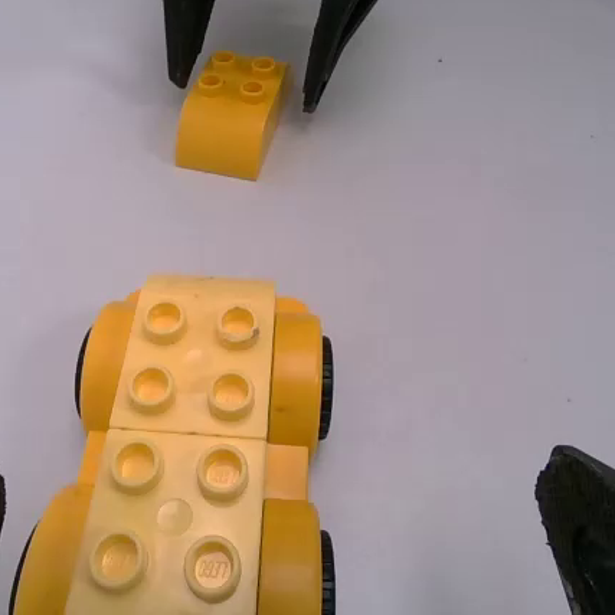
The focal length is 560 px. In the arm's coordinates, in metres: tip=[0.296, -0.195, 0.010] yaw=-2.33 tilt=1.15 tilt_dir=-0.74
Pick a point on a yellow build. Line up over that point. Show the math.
Yellow build: at (203, 383)
Going straight down, the gripper lands at: (268, 501)
Offset right in the image ≈ -0.014 m
Offset up in the image ≈ 0.024 m
Image right, in the arm's axes = (cos(yaw), sin(yaw)) = (cos(-2.33), sin(-2.33)) = (-0.688, -0.725)
Image up, in the arm's axes = (-sin(yaw), cos(yaw)) = (0.725, -0.688)
Move = offset right * image right + offset up * image up = -0.014 * (-0.688, -0.725) + 0.024 * (0.725, -0.688) = (0.027, -0.006) m
Goal = tip + move = (0.296, -0.195) + (0.027, -0.006) = (0.323, -0.201) m
Distance to move = sqrt(0.027^2 + (-0.006)^2) = 0.028 m
Lined up before the move (within 0.02 m)? 0.028 >= 0.02, so no
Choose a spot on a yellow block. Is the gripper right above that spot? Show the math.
Yellow block: at (232, 107)
Going straight down, the gripper lands at: (268, 501)
Offset right in the image ≈ -0.013 m
Offset up in the image ≈ 0.141 m
Image right, in the arm's axes = (cos(yaw), sin(yaw)) = (cos(-2.33), sin(-2.33)) = (-0.688, -0.725)
Image up, in the arm's axes = (-sin(yaw), cos(yaw)) = (0.725, -0.688)
Move = offset right * image right + offset up * image up = -0.013 * (-0.688, -0.725) + 0.141 * (0.725, -0.688) = (0.111, -0.088) m
Goal = tip + move = (0.296, -0.195) + (0.111, -0.088) = (0.407, -0.283) m
Distance to move = sqrt(0.111^2 + (-0.088)^2) = 0.142 m
Lined up (within 0.02 m)? 0.142 >= 0.02, so no
